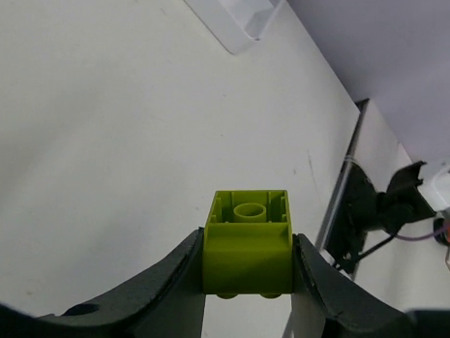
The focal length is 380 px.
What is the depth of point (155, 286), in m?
0.090
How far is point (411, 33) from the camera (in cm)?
67.8
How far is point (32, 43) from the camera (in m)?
0.334
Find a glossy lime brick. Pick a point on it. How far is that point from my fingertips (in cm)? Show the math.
Where the fingertips would meet: at (249, 239), depth: about 14.9 cm
Glossy lime brick: at (248, 234), depth: about 13.4 cm
Ahead = object depth - fingertip depth = 13.4 - 14.9 = -1.5 cm
Right of the fingertips: about 0.0 cm
Down from the fingertips: about -0.3 cm
Distance = sqrt(ahead^2 + right^2 + down^2) = sqrt((-1.5)^2 + 0.0^2 + (-0.3)^2) = 1.5 cm
